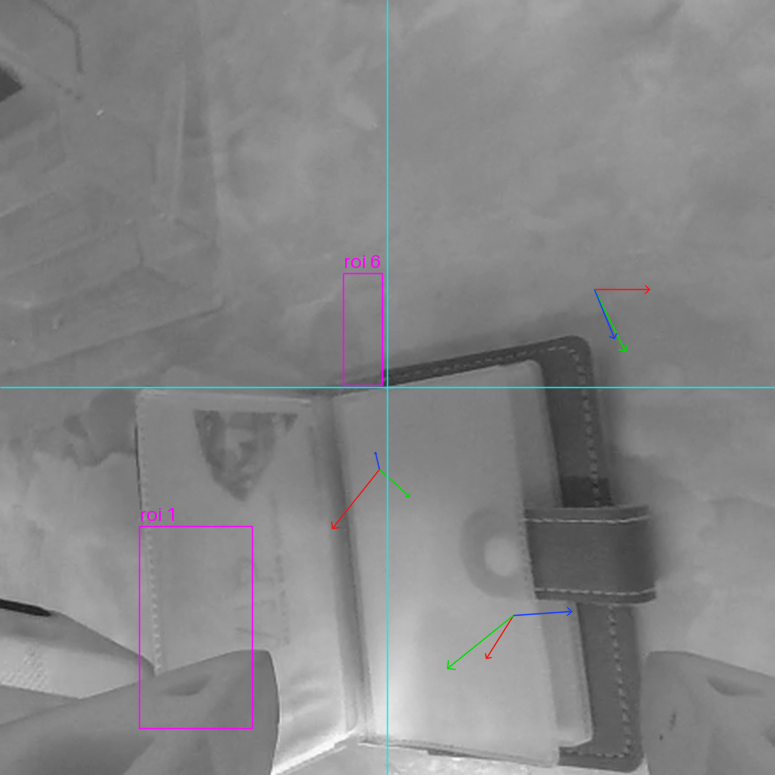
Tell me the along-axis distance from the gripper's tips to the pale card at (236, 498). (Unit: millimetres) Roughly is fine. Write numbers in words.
seventy-six millimetres
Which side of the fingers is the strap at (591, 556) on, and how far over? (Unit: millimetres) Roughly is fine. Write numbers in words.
thirty millimetres to the right
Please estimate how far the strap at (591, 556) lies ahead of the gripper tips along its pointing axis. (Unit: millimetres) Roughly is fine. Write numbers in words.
fifty-nine millimetres
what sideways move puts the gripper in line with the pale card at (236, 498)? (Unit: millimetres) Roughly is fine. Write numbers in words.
fifty-four millimetres to the left
